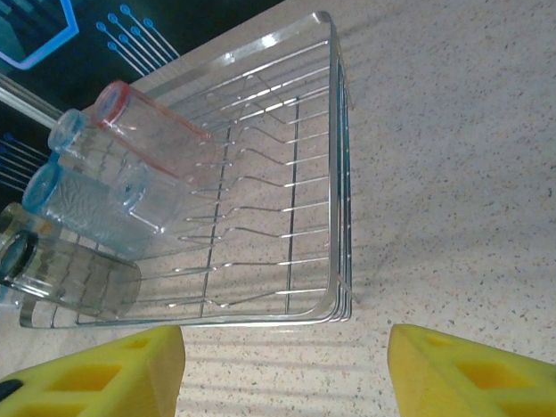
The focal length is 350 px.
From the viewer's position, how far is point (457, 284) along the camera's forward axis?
0.287 meters

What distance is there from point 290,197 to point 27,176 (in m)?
0.763

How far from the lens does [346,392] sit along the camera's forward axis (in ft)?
0.972

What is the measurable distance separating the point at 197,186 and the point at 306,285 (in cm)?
24.2

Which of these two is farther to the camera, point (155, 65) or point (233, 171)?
point (155, 65)

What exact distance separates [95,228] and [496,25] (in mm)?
518

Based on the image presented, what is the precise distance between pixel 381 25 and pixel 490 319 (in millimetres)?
383

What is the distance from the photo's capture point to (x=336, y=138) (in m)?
0.282

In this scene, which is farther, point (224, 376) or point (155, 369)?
point (224, 376)

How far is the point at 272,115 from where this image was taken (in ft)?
1.612

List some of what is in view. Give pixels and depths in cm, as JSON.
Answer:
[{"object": "rack", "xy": [288, 200], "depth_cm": 41.8}]

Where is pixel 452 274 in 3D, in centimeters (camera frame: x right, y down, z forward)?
(14.8, 5.6, 29.2)

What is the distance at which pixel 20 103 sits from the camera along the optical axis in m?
0.848

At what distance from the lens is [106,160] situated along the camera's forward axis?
47.8cm

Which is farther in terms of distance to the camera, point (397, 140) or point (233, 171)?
point (233, 171)

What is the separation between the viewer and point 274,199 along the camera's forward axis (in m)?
0.430

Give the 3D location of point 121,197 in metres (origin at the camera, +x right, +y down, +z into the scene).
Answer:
(-0.179, -0.013, 0.399)

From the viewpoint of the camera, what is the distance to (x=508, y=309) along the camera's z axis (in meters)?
0.262
